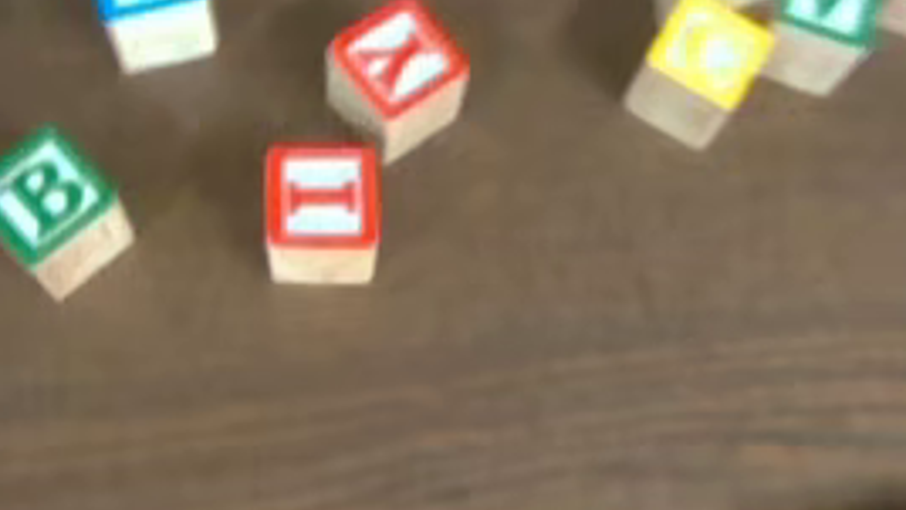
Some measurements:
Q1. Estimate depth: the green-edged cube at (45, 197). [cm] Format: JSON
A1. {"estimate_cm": 29.3}

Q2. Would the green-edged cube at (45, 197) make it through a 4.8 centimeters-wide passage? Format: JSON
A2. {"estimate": true}

